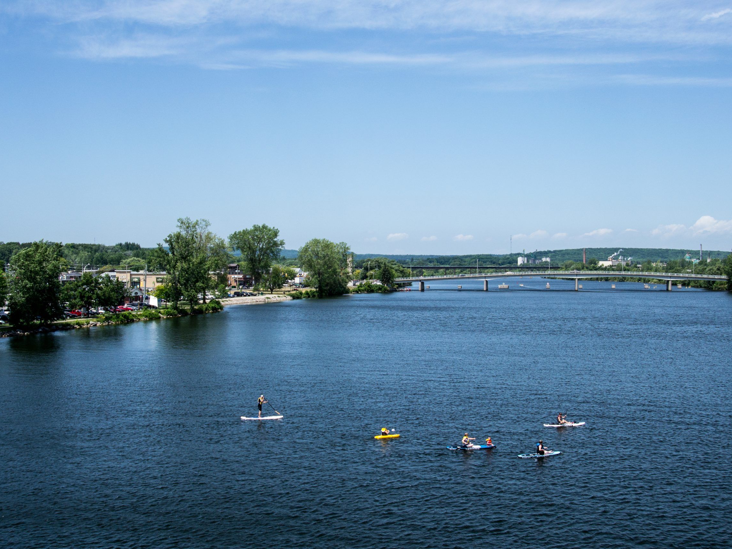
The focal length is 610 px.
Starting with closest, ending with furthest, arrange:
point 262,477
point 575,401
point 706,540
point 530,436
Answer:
point 706,540
point 262,477
point 530,436
point 575,401

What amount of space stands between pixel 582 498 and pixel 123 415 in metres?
37.0

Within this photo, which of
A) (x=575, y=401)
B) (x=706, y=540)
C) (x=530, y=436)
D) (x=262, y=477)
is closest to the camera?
(x=706, y=540)

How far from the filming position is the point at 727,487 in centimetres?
3829

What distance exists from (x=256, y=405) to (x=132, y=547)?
2524 centimetres

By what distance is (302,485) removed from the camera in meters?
37.7

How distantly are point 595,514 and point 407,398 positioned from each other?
82.6ft

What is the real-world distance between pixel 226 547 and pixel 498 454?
20.7m

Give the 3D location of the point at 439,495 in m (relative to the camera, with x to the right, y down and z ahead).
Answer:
(4.40, 13.29, 36.83)

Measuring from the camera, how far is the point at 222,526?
107ft

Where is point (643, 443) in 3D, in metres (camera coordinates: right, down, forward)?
(20.44, 12.53, 45.67)

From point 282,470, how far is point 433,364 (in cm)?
3859

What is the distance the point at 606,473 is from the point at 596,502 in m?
4.55

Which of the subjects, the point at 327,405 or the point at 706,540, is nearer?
the point at 706,540

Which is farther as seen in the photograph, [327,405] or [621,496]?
[327,405]

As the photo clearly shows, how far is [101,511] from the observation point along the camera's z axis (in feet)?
111

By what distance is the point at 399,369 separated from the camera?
241 feet

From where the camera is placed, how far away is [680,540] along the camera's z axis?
105ft

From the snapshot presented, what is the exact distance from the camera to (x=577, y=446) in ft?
148

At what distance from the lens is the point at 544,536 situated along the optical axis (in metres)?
32.3

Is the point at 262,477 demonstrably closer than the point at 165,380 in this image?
Yes

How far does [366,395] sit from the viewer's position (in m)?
59.1

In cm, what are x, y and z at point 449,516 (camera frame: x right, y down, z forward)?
(466, 1350, 3424)
